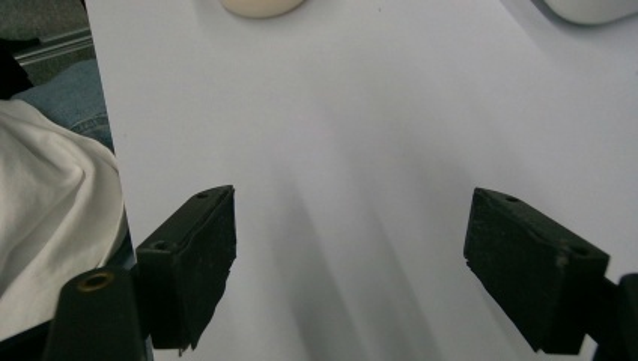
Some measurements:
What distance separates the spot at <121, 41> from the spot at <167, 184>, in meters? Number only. 0.097
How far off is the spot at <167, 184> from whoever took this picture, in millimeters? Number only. 153
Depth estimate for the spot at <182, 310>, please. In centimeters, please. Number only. 6.5
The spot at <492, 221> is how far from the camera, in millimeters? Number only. 83
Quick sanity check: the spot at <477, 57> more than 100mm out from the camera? Yes
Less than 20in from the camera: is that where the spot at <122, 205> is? Yes
